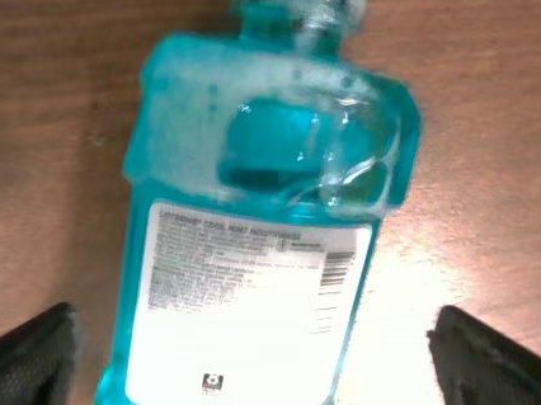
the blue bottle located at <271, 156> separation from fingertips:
39 mm
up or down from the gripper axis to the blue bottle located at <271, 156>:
up
